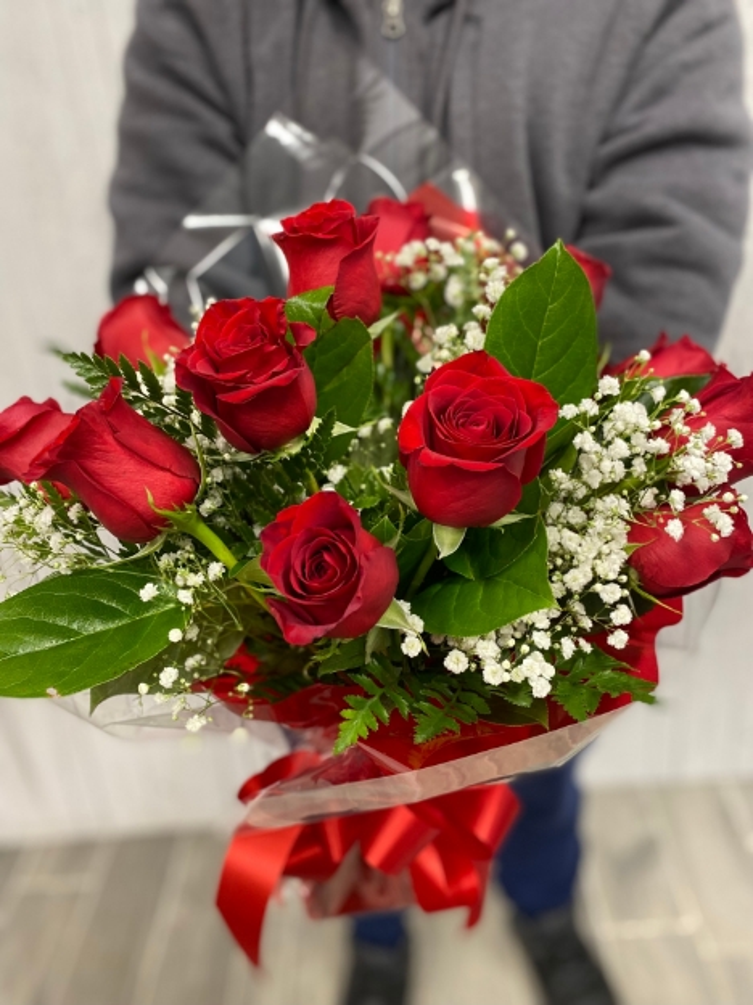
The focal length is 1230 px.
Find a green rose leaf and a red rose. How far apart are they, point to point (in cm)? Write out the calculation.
Green rose leaf: pixel (549, 327), depth ≈ 48.4 cm
Red rose: pixel (473, 441), depth ≈ 42.2 cm
Offset in the image plane ≈ 5.9 cm
Depth offset = 48.4 - 42.2 = 6.2 cm
Straight-line distance = √(offset in the image plane² + depth offset²) = √(5.9² + 6.2²) = 8.6 cm
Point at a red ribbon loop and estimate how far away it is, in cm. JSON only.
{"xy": [375, 841], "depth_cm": 63.5}
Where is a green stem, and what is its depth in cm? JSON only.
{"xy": [200, 533], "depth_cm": 47.6}
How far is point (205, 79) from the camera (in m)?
0.810
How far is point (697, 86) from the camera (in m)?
0.758
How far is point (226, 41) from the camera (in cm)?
80.5
